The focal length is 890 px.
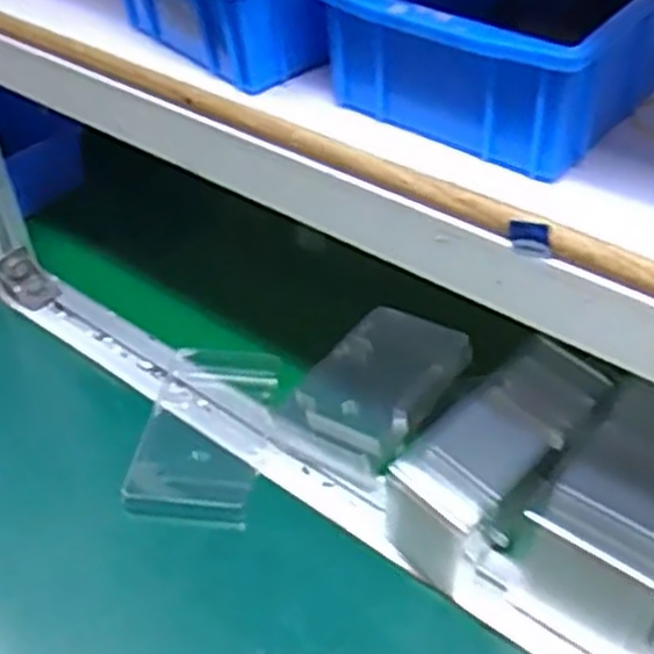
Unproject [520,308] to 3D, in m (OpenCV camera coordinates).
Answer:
(0.085, -0.008, 0.391)

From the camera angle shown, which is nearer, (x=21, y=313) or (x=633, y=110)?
(x=633, y=110)

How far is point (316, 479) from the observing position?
0.559 meters

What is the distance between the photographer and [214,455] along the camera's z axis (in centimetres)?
55.7

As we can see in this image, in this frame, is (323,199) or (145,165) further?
(145,165)

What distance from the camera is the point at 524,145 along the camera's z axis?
0.367 meters

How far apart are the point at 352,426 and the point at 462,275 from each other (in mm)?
181

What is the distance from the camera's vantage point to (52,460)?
1.849 feet

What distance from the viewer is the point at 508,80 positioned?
348 millimetres

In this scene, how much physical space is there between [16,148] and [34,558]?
35.7 centimetres

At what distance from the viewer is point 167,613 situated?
492 millimetres

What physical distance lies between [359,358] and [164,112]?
0.220 m

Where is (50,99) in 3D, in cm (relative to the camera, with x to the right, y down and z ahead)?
(-17.1, -14.1, 53.7)

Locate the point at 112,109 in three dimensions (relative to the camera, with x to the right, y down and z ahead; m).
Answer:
(-0.126, -0.127, 0.509)

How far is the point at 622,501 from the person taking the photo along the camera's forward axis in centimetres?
44.7

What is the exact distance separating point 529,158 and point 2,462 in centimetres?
38.6

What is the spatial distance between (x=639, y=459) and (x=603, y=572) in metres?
0.061

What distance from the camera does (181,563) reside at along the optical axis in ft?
1.680

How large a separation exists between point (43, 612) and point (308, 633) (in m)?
0.150

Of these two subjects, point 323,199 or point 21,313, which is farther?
point 21,313

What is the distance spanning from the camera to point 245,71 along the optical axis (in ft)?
1.425

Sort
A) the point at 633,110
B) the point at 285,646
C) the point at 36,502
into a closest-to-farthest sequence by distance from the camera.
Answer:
the point at 633,110 < the point at 285,646 < the point at 36,502

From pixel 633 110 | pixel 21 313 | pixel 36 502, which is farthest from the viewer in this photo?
pixel 21 313
